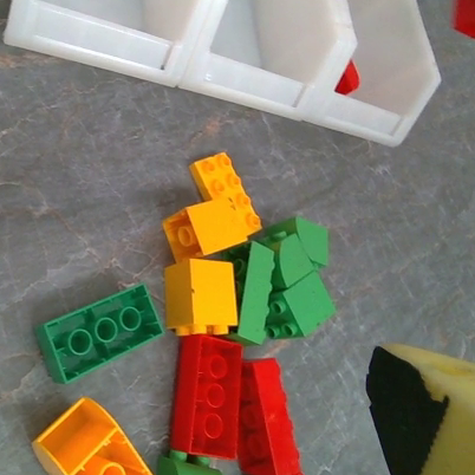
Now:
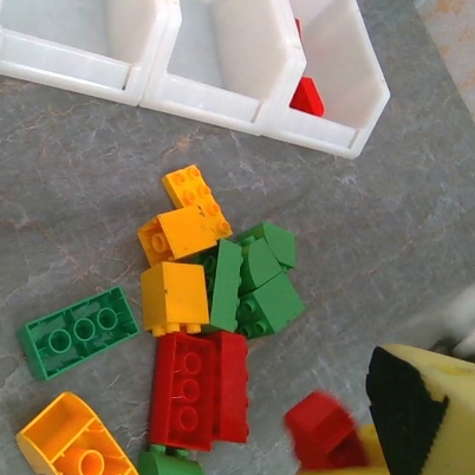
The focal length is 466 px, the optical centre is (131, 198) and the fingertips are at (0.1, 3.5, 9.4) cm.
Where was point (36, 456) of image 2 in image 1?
[52, 466]
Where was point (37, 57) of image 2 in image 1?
[74, 33]
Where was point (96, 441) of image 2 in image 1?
[117, 452]
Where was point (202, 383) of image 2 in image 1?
[227, 388]
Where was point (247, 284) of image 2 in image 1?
[277, 283]
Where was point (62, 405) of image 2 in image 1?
[80, 411]
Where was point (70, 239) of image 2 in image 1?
[91, 229]
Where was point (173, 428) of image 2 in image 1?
[196, 435]
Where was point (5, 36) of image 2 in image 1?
[40, 8]
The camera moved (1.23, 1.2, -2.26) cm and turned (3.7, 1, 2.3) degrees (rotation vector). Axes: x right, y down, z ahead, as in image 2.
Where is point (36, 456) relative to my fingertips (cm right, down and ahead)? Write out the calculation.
Same point in image 1: (52, 466)
Lens distortion: small
Corrected for the turn = (52, 466) rotated by (-3.7, -1, -2.3) degrees = (52, 512)
Shift in y = 512 - 456 = 56 px
Pixels from centre = 512 - 198 = 314 px
Depth = (focal length · move down - pixels from centre · move ahead) / shift = (466 · 1.2 - 314 · (-2.26)) / 56 = (559.2 - (-709.64)) / 56 = 1268.84 / 56 = 22.7 cm
Right of the camera ≈ -4.7 cm
Down from the camera ≈ 12.7 cm
From the fingertips = (right, down, depth) - fingertips = (-4.7, 12.7, 22.7) - (0.1, 3.5, 9.4) = (-4.8, 9.2, 13.3) cm
Is that point where the fingertips would close? no
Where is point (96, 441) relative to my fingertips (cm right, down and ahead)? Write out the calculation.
Same point in image 1: (117, 452)
Lens distortion: small
Corrected for the turn = (117, 452) rotated by (-3.7, -1, -2.3) degrees = (119, 493)
Shift in y = 493 - 441 = 52 px
Pixels from centre = 493 - 198 = 295 px
Depth = (focal length · move down - pixels from centre · move ahead) / shift = (466 · 1.2 - 295 · (-2.26)) / 52 = (559.2 - (-666.7)) / 52 = 1225.9 / 52 = 23.6 cm
Right of the camera = (x - centre x) · depth / focal length = (96 - 131) · 23.6 / 466 = -1.8 cm
Down from the camera = (y - centre y) · depth / focal length = (441 - 198) · 23.6 / 466 = 12.3 cm
From the fingertips = (right, down, depth) - fingertips = (-1.8, 12.3, 23.6) - (0.1, 3.5, 9.4) = (-1.9, 8.8, 14.2) cm
Is that point where the fingertips would close? no
